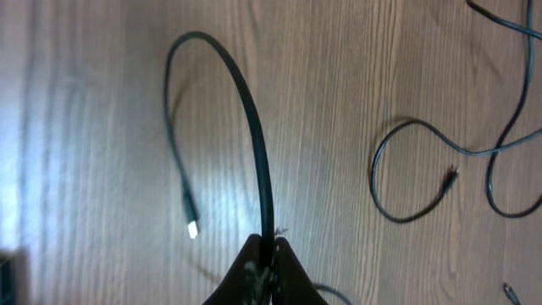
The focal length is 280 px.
Q1. quick q: pixel column 19, row 68 farther from cam than pixel column 511, row 196?
A1. no

Q2. How far off is pixel column 210, row 258 from whoever took this picture? (in m) Answer in a sentence.
A2. It's about 0.276 m away.

Q3. How far into the scene is pixel column 354, row 126, counting from the camera? (in m) Tell me briefly.
A3. About 0.306 m from the camera.

Q4. Which sits further from the lens, pixel column 480, row 151 or pixel column 20, row 154? Answer in a sentence.
A4. My answer is pixel column 480, row 151.

Q5. Estimate how far from the lens pixel column 521, row 92 is. (in m) Tell me briefly.
A5. About 0.371 m from the camera.

